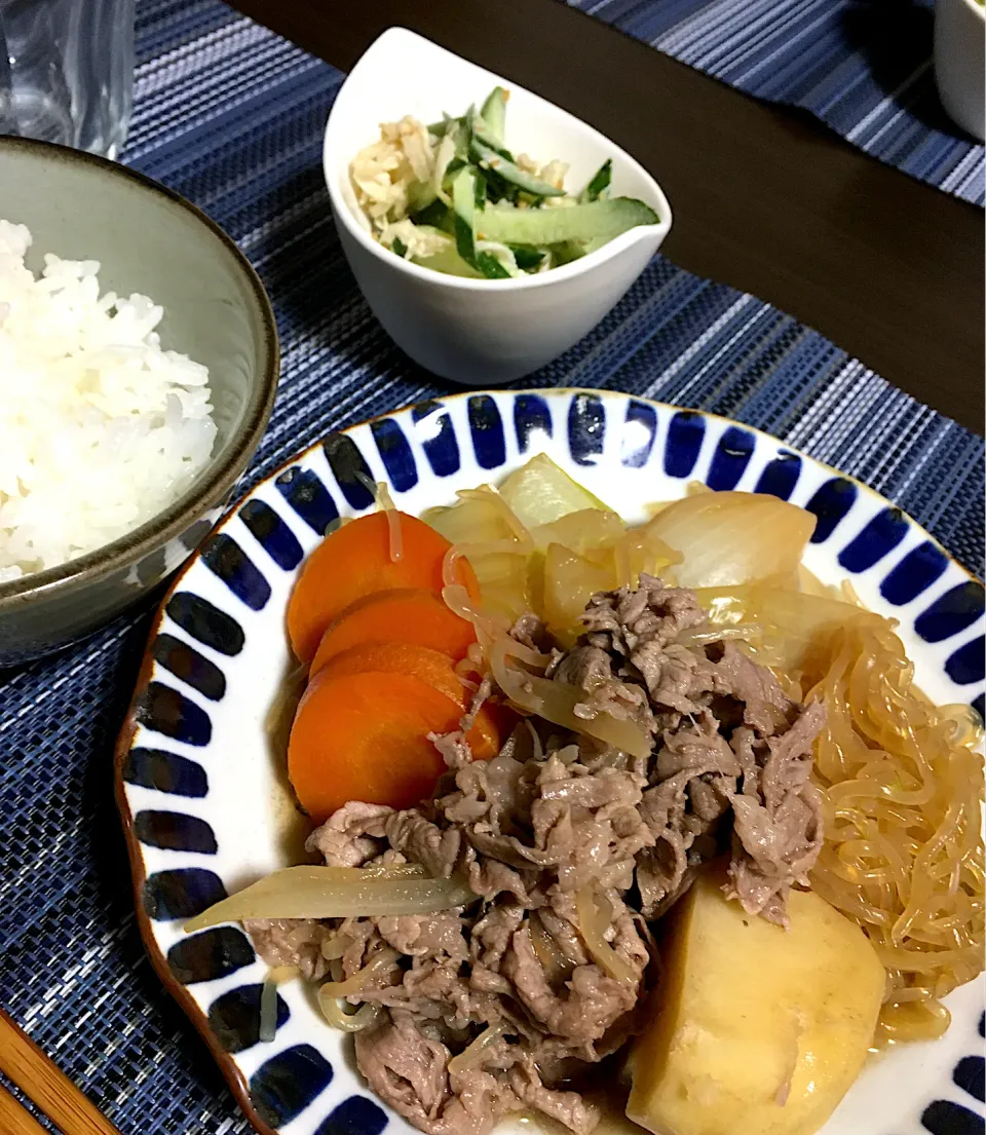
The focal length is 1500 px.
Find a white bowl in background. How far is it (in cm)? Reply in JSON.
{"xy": [456, 303], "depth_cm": 36.9}
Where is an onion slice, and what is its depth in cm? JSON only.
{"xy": [335, 896], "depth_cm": 29.5}
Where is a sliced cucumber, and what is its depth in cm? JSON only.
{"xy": [565, 223], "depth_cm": 38.6}
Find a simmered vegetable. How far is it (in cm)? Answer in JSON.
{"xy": [376, 731], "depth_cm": 31.2}
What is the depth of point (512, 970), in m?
0.29
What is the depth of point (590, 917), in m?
0.29
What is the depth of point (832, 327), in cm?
46.7
